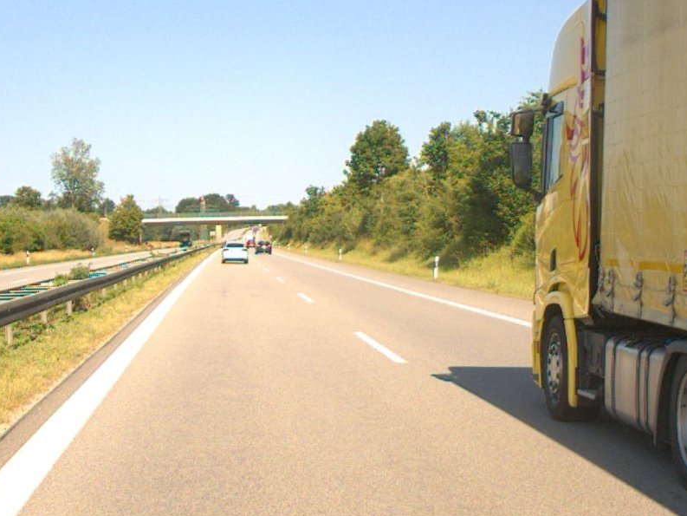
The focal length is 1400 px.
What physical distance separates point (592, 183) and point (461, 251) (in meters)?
62.6

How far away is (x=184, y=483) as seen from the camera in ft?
29.0

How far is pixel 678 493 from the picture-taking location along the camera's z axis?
8696mm

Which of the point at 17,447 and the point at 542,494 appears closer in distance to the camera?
the point at 542,494

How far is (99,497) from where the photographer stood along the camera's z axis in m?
8.24

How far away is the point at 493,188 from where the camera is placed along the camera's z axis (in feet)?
215

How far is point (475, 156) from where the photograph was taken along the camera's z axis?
68266 mm

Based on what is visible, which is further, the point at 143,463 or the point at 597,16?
the point at 597,16

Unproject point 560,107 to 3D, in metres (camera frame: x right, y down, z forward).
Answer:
(1.88, -1.24, 12.24)

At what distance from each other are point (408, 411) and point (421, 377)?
3206 mm

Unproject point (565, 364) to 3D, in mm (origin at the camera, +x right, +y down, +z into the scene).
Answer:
(1944, 894, 12494)

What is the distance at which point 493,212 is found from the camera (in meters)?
68.5

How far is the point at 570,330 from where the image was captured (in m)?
12.4

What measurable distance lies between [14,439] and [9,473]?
5.20ft

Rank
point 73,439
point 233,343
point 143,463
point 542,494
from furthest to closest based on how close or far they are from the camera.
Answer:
point 233,343 > point 73,439 > point 143,463 > point 542,494

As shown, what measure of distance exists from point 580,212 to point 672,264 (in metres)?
2.65

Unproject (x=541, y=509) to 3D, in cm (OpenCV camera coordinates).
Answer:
(113, 137, 813)

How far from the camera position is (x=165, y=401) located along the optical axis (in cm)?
1313

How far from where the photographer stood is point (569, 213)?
40.9 ft

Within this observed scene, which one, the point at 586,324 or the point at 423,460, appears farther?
the point at 586,324

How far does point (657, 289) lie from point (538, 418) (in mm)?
2987

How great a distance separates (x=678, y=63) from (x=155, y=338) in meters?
13.4

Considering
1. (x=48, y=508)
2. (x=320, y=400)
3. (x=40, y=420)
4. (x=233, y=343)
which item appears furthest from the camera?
(x=233, y=343)
